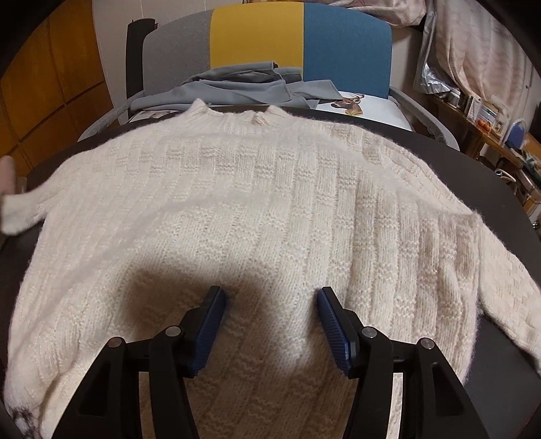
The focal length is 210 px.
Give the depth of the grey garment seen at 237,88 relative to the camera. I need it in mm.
roughly 572mm
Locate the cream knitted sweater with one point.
257,203
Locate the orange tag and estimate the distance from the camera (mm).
This image doesn't seem to have an orange tag in it.
